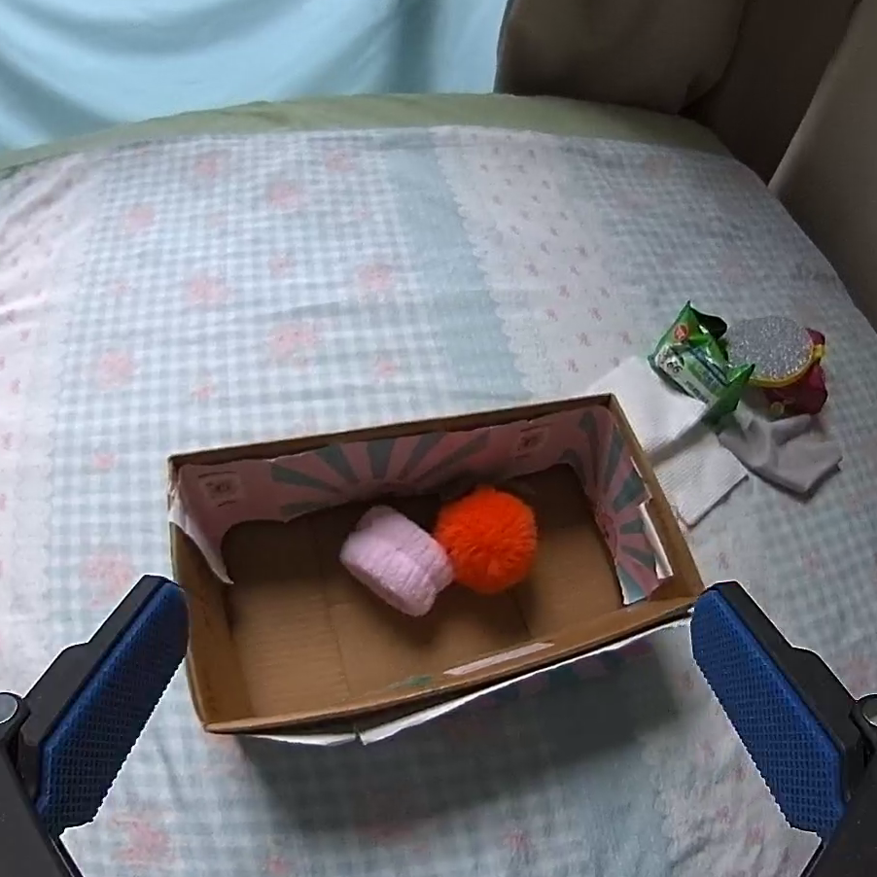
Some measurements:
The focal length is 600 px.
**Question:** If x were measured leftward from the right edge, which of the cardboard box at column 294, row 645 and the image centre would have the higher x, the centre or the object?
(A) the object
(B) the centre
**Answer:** (A) the object

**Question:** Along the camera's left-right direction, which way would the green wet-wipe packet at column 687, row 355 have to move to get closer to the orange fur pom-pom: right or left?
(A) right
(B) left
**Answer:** (B) left

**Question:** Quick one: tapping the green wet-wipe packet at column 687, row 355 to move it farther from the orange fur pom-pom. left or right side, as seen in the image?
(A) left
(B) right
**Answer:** (A) left

